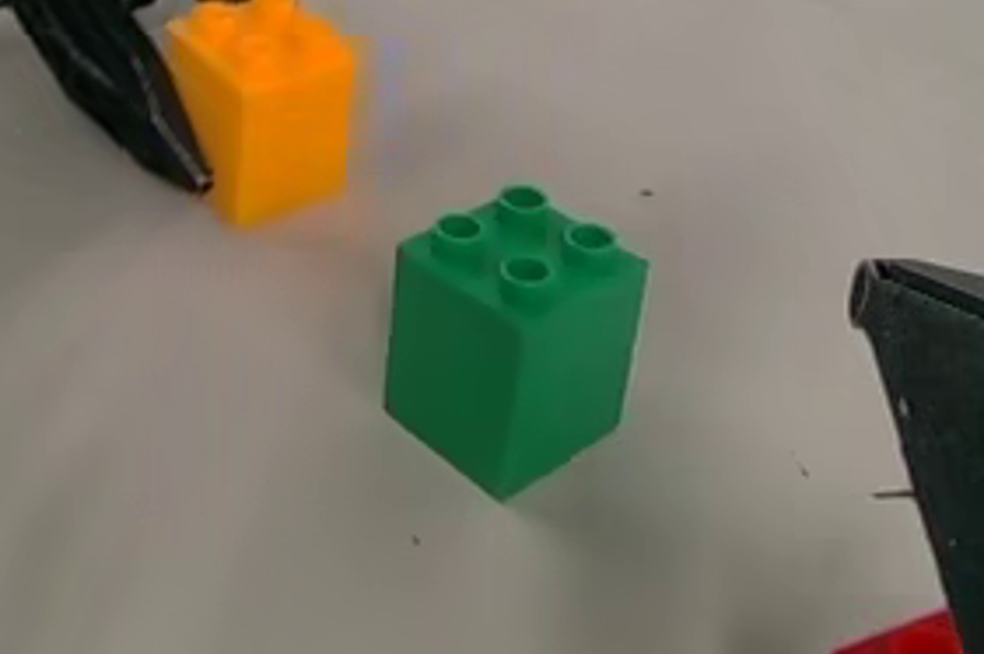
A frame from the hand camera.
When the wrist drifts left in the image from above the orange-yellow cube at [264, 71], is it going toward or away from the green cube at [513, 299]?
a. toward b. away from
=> b
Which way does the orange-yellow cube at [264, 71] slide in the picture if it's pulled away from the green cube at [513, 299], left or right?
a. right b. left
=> b
